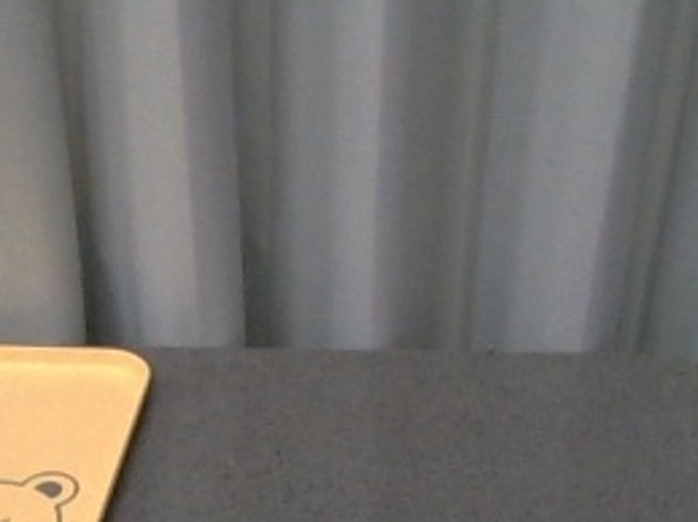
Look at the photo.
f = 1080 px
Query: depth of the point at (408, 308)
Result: Relative to the camera, the point at (408, 308) sits at a depth of 74.9 centimetres.
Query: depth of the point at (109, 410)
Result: Relative to the camera, the point at (109, 410) sits at a depth of 64.9 centimetres.
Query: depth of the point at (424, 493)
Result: Relative to the camera, the point at (424, 493) sits at a depth of 58.3 centimetres.
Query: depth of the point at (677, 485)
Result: Relative to the camera, the point at (677, 485) sits at a depth of 59.8 centimetres.
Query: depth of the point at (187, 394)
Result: Relative to the camera, the point at (187, 394) sits at a depth of 68.2 centimetres.
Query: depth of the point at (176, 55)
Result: Relative to the camera, the point at (176, 55) sits at a depth of 64.8 centimetres.
